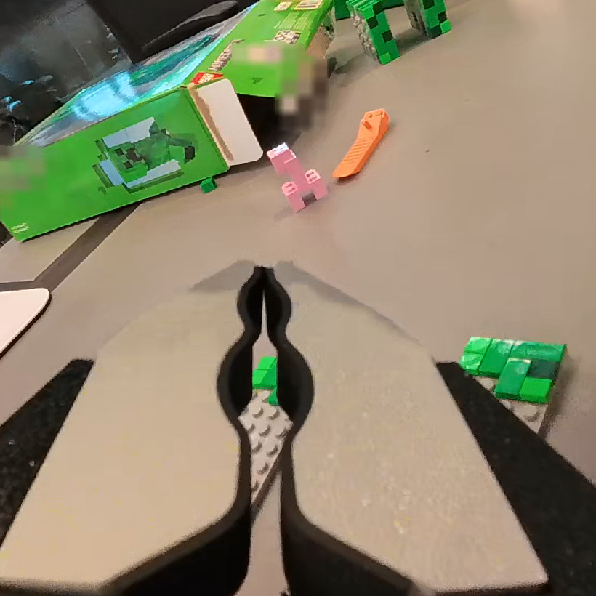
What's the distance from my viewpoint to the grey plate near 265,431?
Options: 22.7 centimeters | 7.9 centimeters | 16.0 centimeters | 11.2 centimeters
22.7 centimeters
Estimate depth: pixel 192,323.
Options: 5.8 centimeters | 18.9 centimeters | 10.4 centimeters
10.4 centimeters
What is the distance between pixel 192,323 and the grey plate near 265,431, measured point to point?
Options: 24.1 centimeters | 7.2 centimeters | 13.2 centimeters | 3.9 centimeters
13.2 centimeters
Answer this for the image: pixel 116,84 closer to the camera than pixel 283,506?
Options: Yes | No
No
